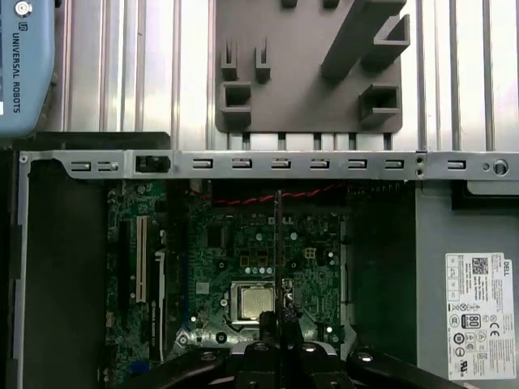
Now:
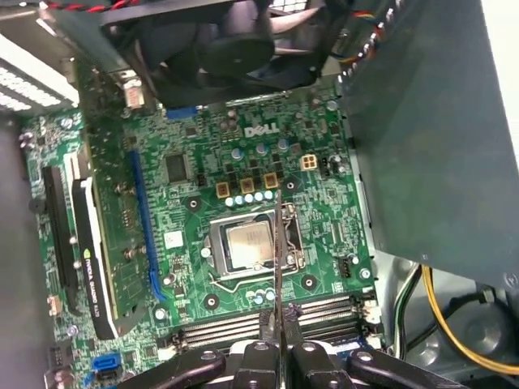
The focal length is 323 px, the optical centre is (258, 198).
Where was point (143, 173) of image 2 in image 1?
[189, 236]
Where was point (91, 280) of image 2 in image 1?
[153, 321]
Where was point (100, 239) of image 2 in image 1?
[164, 296]
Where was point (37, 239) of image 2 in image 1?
[105, 269]
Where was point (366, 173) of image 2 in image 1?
[350, 264]
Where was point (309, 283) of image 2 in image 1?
hidden
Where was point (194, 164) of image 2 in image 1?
[227, 237]
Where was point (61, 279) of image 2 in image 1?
[119, 303]
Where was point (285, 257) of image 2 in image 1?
hidden
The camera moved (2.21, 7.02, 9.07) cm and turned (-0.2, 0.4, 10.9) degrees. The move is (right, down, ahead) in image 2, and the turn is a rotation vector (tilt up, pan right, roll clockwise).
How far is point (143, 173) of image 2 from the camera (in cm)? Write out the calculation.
In image 1: (189, 236)
Lens distortion: small
Without the rotation = (189, 236) rotated by (0.2, -0.4, -10.9) degrees = (195, 248)
Disparity in y = 248 - 173 = 75 px
Pixels from centre = 248 - 198 = 50 px
Depth = (focal length × move down - pixels from centre × move ahead) / disparity = (323 × 7.02 - 50 × 9.07) / 75 = (2267.46 - 453.5) / 75 = 1813.96 / 75 = 24.2 cm
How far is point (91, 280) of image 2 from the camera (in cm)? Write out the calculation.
In image 1: (153, 321)
Lens distortion: small
Without the rotation = (153, 321) rotated by (0.2, -0.4, -10.9) degrees = (176, 338)
Disparity in x = 176 - 91 = 85 px
Pixels from centre = 176 - 258 = -82 px
Depth = (focal length × move right - pixels from centre × move ahead) / disparity = (323 × 2.21 - (-82) × 9.07) / 85 = (713.83 - (-743.74)) / 85 = 1457.57 / 85 = 17.1 cm
